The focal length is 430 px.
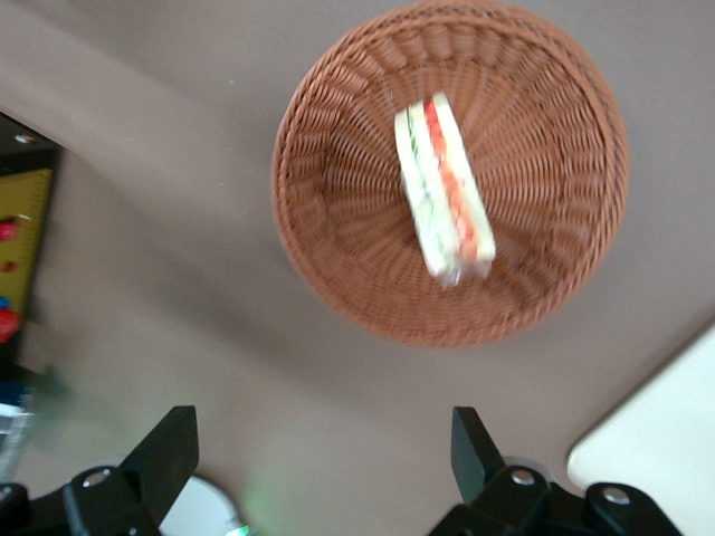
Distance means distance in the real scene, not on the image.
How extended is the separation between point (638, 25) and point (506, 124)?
4.77 inches

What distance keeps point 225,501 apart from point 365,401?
274mm

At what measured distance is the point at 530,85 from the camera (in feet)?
1.165

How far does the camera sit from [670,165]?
37.8 centimetres

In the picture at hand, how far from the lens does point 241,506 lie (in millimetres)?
634

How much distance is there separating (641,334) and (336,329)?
320 millimetres

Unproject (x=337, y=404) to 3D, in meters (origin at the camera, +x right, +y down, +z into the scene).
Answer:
(-0.028, 0.162, 0.535)

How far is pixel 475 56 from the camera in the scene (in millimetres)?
353

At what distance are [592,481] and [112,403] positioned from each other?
628 mm

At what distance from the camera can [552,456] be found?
51.4 centimetres

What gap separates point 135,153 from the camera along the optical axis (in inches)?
17.68

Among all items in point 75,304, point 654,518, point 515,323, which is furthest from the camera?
point 75,304

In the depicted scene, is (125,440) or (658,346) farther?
(125,440)

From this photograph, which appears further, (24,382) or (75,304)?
(24,382)

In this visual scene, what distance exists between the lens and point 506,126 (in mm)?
374

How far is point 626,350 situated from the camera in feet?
1.477

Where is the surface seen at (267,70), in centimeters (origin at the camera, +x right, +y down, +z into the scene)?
(-8.6, -18.8, 39.9)

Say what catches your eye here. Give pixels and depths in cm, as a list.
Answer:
- basket [336,223]: 43.1 cm
- sandwich [446,184]: 32.5 cm
